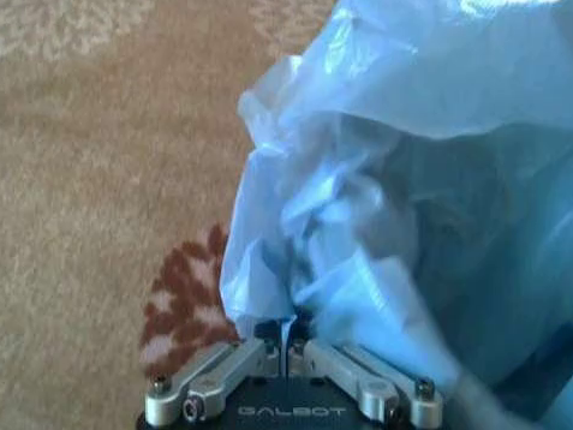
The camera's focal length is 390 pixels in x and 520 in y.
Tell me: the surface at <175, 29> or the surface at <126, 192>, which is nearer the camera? surface at <126, 192>
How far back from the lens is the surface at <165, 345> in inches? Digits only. 14.7
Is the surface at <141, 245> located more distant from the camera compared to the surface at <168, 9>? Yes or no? No
